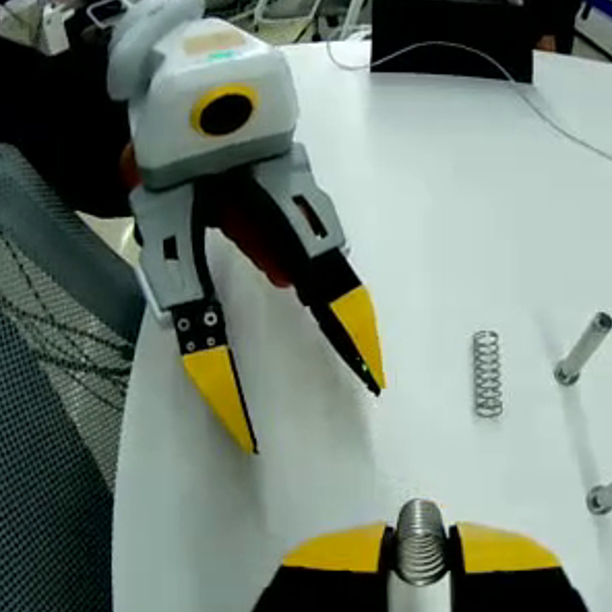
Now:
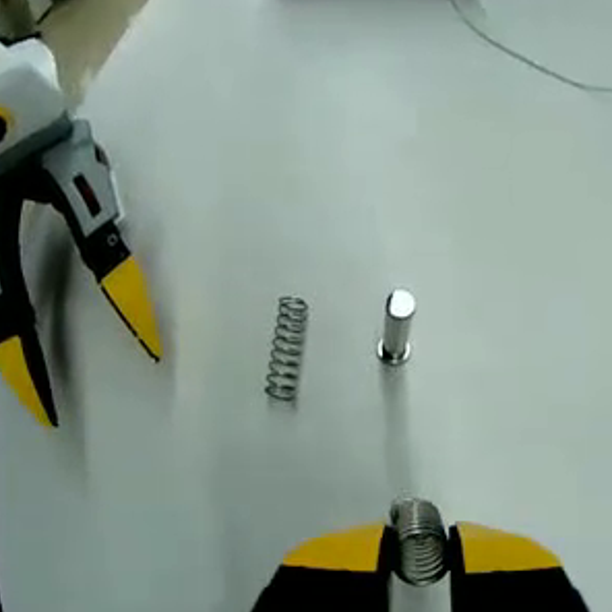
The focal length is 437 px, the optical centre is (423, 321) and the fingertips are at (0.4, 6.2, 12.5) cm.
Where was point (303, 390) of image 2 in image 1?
[504, 408]
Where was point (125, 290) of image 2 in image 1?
[355, 318]
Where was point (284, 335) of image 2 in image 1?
[484, 363]
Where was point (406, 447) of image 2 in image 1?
[589, 449]
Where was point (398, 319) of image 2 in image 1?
[603, 331]
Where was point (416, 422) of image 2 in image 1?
[593, 429]
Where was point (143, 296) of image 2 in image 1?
[372, 327]
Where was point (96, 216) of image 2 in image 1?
[322, 238]
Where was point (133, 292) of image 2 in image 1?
[363, 321]
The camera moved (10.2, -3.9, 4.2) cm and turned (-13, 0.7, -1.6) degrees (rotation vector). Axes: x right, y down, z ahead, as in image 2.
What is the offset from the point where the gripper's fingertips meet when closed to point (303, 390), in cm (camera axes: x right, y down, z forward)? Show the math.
Match in image 1: (504, 408)
Lens distortion: small
Without the rotation = (504, 408) rotated by (13, -0.7, 1.6) degrees = (496, 310)
Shift in x = 496 - 303 = 193 px
Pixels from centre = 496 - 423 = 73 px
Depth = (focal length · move right - pixels from centre · move ahead) / shift = (437 · 10.2 - 73 · 4.2) / 193 = (4457.4 - 306.6) / 193 = 4150.8 / 193 = 21.5 cm
Right of the camera ≈ -6.1 cm
Down from the camera ≈ 3.5 cm
Offset = (right, down, depth) - fingertips = (-6.1, 3.5, 21.5) - (0.4, 6.2, 12.5) = (-6.5, -2.7, 9.0) cm
Would closing now pinch that exact spot? no
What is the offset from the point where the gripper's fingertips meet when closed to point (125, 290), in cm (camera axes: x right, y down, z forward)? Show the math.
Match in image 1: (355, 318)
Lens distortion: too large to triangulate
Depth ≈ 16.7 cm
Right of the camera ≈ -13.7 cm
Down from the camera ≈ -1.4 cm
Offset = (right, down, depth) - fingertips = (-13.7, -1.4, 16.7) - (0.4, 6.2, 12.5) = (-14.1, -7.6, 4.2) cm
Would closing now pinch that exact spot? no
